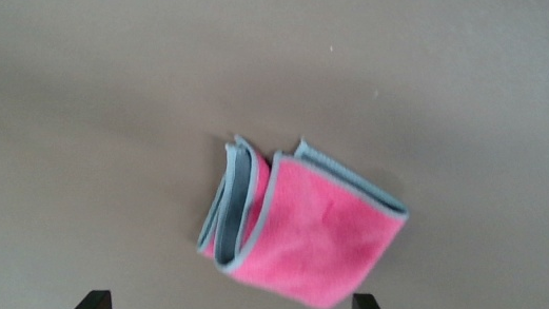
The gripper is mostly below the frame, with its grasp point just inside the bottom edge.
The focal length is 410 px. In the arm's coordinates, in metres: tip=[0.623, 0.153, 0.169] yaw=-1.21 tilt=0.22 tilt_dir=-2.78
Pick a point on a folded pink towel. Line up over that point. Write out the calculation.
Folded pink towel: pixel (315, 228)
Where the gripper would land: (246, 160)
Offset right in the picture ≈ 0.055 m
Offset up in the picture ≈ -0.058 m
Picture right, in the arm's axes = (cos(yaw), sin(yaw)) = (cos(-1.21), sin(-1.21)) = (0.353, -0.936)
Picture up, in the arm's axes = (-sin(yaw), cos(yaw)) = (0.936, 0.353)
Move = offset right * picture right + offset up * picture up = 0.055 * (0.353, -0.936) + (-0.058) * (0.936, 0.353) = (-0.035, -0.072) m
Goal = tip + move = (0.623, 0.153) + (-0.035, -0.072) = (0.588, 0.081) m
Distance to move = sqrt((-0.035)^2 + (-0.072)^2) = 0.080 m
Lined up already (within 0.02 m)? 0.080 >= 0.02, so no
